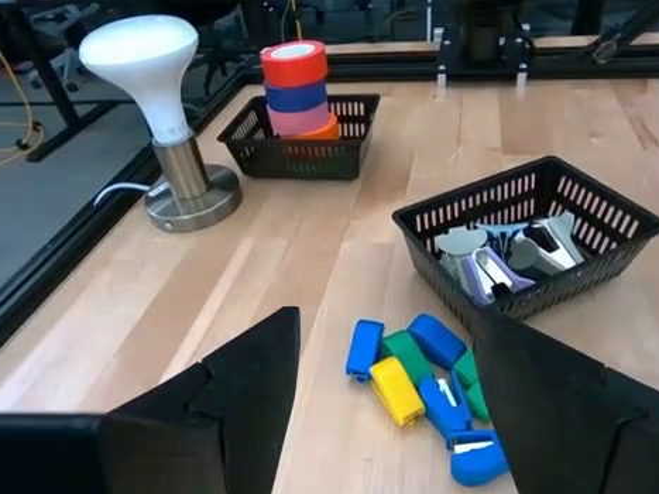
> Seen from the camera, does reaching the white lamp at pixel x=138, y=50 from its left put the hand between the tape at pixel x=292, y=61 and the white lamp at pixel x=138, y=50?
no
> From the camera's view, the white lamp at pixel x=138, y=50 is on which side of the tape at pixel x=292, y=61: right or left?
left
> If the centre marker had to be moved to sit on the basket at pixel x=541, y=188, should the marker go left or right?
right
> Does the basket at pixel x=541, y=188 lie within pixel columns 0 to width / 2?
no
